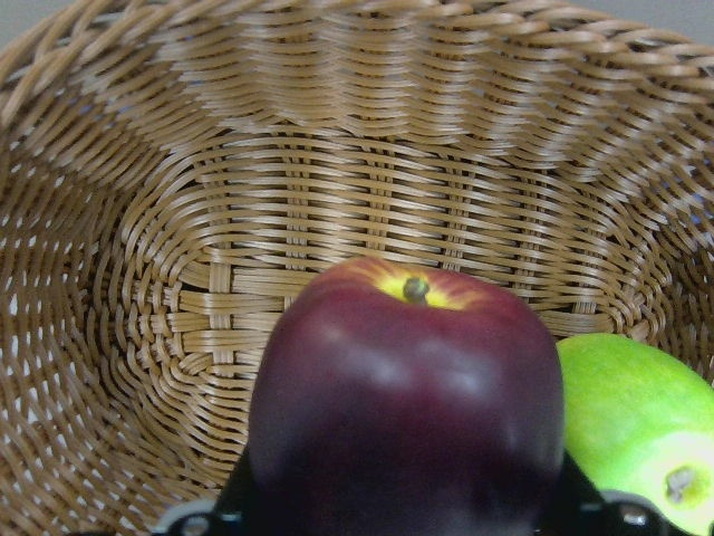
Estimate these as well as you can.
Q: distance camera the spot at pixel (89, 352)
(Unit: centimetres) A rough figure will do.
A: That's 22 cm.
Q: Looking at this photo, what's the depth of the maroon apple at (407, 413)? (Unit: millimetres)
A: Close to 115 mm.
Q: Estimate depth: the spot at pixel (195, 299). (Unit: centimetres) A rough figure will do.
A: 22 cm, roughly.
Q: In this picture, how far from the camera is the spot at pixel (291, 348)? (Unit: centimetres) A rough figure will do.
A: Around 13 cm.
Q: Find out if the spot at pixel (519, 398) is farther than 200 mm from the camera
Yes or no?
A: no
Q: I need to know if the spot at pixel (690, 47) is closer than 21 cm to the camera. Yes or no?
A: yes
